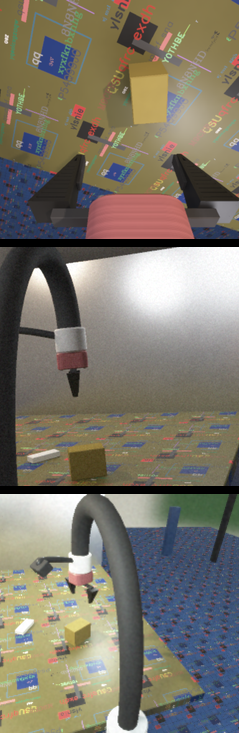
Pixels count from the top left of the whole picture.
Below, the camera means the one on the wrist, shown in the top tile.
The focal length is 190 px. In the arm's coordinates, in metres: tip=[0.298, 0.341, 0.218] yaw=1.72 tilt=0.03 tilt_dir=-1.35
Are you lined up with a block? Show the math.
Block: at (148, 92)
Where the gripper would land: (125, 79)
Offset right in the image ≈ 0.028 m
Offset up in the image ≈ 0.005 m, ignoring height (the point only appears below the landing spot because of the viewpoint)
Image right, in the arm's axes = (cos(yaw), sin(yaw)) = (cos(1.72), sin(1.72)) = (-0.149, 0.989)
Image up, in the arm's axes = (-sin(yaw), cos(yaw)) = (-0.989, -0.149)
Move = offset right · image right + offset up · image up = 0.028 · (-0.149, 0.989) + 0.005 · (-0.989, -0.149) = (-0.009, 0.027) m
New position = tip + move = (0.298, 0.341) + (-0.009, 0.027) = (0.289, 0.368) m
Distance to move = √((-0.009)² + 0.027²) = 0.028 m
Lined up (within 0.02 m)? 0.028 ≥ 0.02, so no
